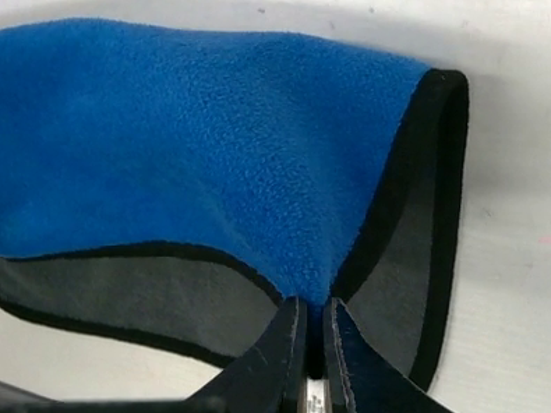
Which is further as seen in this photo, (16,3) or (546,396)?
(16,3)

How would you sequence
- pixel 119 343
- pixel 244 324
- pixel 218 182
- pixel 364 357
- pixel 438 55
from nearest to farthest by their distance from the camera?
pixel 364 357 < pixel 218 182 < pixel 438 55 < pixel 244 324 < pixel 119 343

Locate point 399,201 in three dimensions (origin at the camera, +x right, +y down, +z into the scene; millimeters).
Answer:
(39, -1, 171)

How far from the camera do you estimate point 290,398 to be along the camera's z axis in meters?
0.08

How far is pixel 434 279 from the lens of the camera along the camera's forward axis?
0.732ft

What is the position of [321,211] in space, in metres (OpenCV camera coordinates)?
(0.013, 0.002, 0.158)

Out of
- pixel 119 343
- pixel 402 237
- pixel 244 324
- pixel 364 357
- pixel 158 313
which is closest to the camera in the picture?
pixel 364 357

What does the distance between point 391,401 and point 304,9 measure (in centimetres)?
17.3

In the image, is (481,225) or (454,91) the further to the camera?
(481,225)

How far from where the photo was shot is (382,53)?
0.19 meters

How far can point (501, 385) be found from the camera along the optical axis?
0.745 ft

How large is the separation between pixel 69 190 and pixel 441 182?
15.7 cm

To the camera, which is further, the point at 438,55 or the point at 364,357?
the point at 438,55

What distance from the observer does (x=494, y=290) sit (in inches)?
8.50

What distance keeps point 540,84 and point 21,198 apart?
0.22 m

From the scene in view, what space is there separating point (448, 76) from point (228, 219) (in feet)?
0.29

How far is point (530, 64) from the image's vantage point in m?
0.19

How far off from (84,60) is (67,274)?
0.15m

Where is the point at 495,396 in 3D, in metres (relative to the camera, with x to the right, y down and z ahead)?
(0.097, 0.084, 0.230)

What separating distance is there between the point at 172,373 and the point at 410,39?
22.0cm

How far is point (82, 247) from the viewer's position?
0.27 metres

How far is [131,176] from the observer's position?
8.77 inches

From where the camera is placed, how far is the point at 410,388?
0.08 meters
